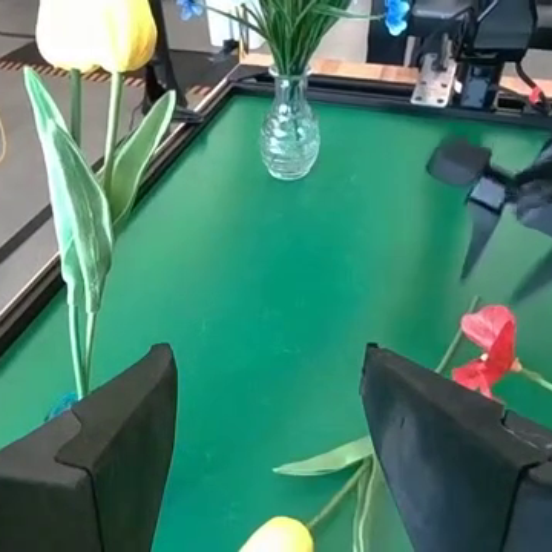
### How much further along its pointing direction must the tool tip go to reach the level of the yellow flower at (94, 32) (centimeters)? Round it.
13

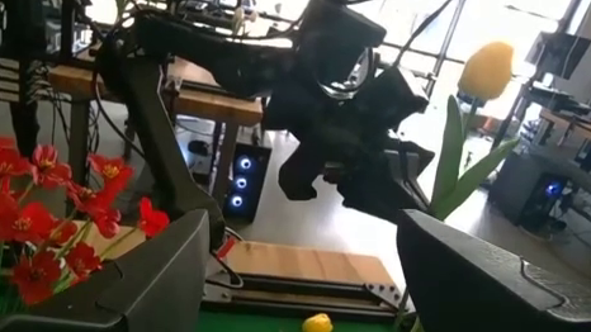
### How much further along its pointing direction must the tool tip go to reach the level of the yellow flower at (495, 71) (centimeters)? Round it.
20

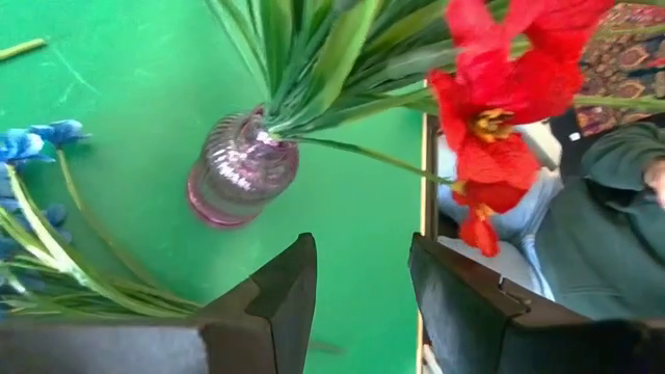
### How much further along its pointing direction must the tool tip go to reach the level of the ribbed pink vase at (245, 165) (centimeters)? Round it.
9

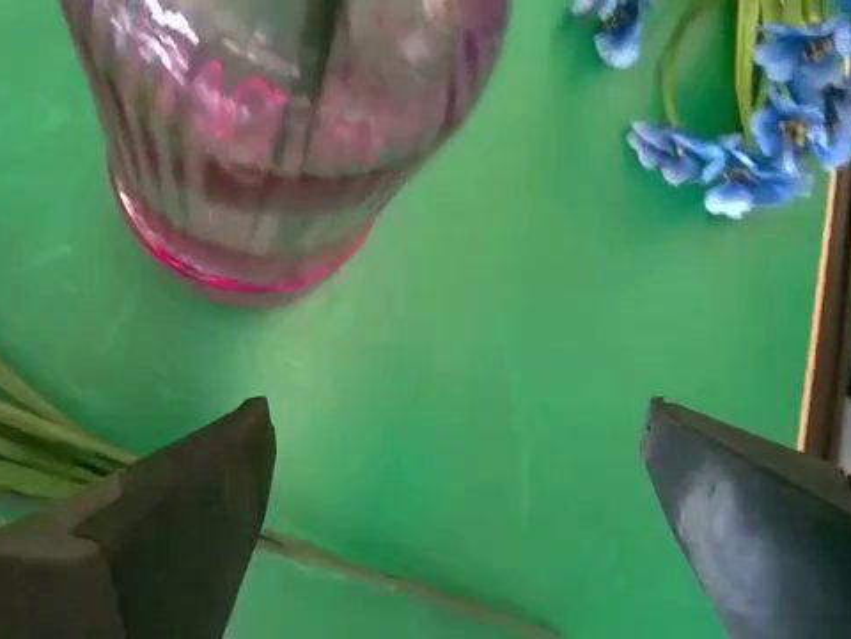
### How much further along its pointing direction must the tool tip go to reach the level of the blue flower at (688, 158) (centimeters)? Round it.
12

